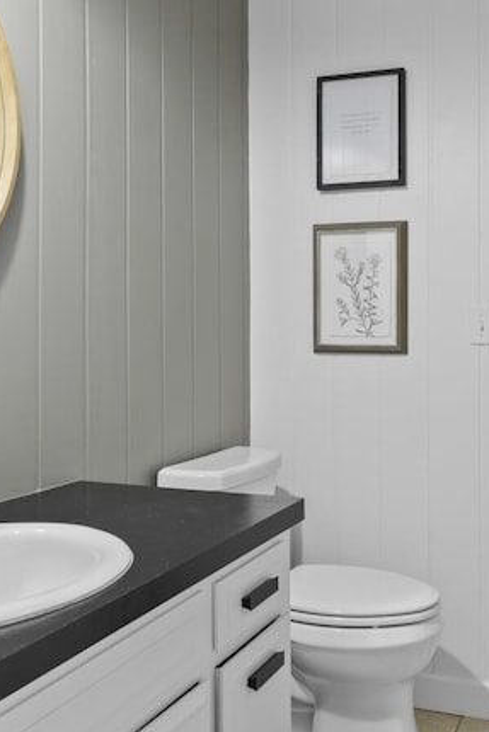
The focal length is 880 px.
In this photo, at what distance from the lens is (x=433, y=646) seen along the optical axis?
2185 millimetres

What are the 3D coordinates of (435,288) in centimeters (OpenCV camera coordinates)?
(58, -23, 261)

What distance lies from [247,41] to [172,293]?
96 centimetres

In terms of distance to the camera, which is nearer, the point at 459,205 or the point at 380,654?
the point at 380,654

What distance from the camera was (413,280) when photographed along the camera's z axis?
2644mm

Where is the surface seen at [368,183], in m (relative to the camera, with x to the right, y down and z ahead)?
(0.38, -0.56, 2.67)

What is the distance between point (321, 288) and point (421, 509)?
29.7 inches

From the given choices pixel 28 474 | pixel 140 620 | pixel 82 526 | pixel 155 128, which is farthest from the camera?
pixel 155 128

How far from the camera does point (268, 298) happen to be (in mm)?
2855

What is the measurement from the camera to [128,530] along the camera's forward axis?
5.18 ft

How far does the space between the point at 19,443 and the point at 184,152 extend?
100cm

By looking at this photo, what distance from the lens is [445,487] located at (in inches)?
103

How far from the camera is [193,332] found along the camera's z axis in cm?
255

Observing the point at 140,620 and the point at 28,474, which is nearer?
the point at 140,620

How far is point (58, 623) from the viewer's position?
113 cm

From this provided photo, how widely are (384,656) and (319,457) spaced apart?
2.64 feet

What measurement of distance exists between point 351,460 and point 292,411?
0.25 meters

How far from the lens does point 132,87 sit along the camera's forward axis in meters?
2.25

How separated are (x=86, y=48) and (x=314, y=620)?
1463mm

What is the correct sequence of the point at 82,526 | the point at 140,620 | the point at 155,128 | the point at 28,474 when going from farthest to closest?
the point at 155,128, the point at 28,474, the point at 82,526, the point at 140,620

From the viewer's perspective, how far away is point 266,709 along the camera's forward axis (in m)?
1.69

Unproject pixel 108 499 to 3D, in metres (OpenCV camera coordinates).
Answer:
(-0.27, 0.27, 1.85)

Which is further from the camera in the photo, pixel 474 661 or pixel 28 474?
pixel 474 661
